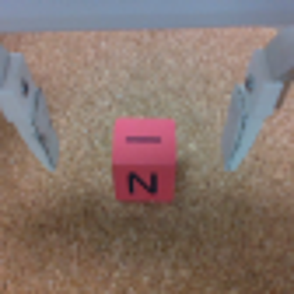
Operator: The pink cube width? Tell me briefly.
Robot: Measured across, the pink cube comes to 2.9 centimetres.
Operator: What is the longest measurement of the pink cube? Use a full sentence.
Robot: The longest measurement of the pink cube is around 4.5 centimetres.
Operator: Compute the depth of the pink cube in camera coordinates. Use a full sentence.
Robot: The picture puts the pink cube at a depth of 18.1 centimetres.
